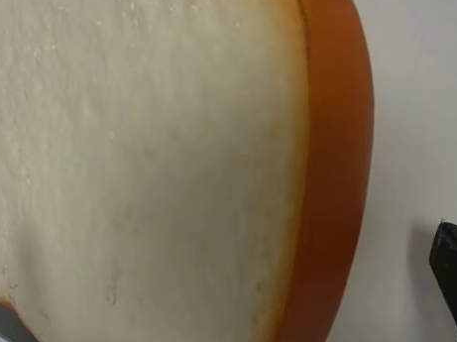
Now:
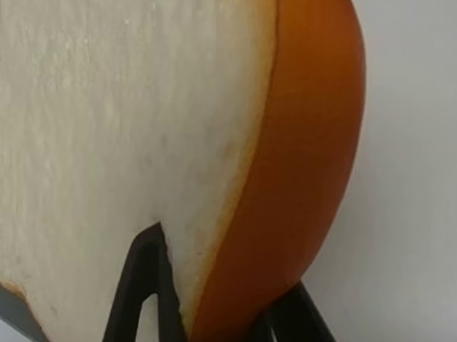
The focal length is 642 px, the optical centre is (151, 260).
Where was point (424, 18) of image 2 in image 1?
out of view
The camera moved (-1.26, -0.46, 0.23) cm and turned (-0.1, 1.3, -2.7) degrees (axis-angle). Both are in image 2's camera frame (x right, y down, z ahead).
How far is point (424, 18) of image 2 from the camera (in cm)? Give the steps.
In image 1: out of view, so can't triangulate
Estimated depth ≈ 13.6 cm
